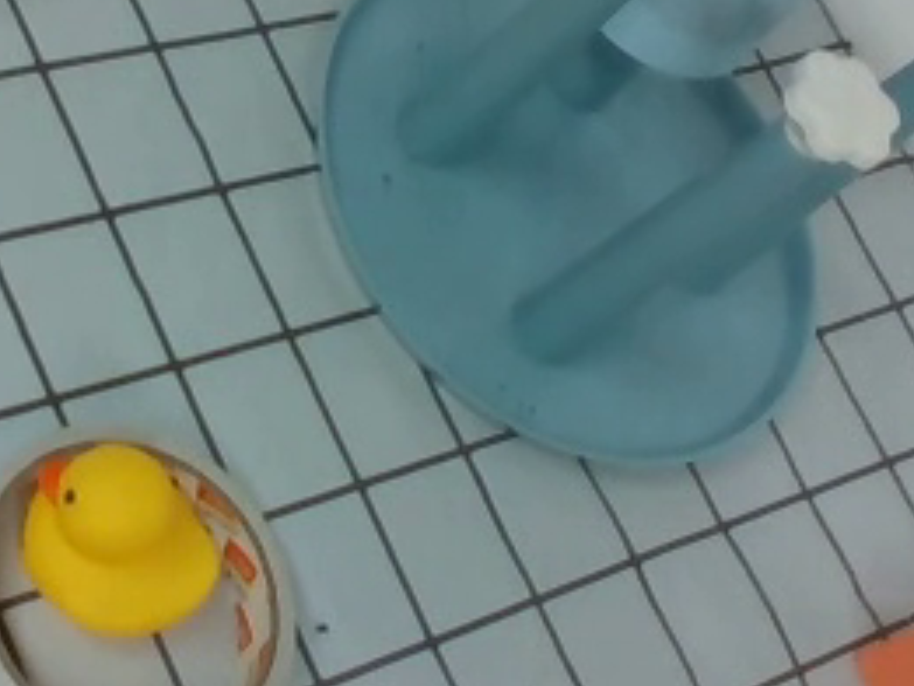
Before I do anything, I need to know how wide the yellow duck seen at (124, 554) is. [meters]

0.043 meters, roughly.

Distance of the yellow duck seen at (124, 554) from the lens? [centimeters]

About 51.6 centimeters.

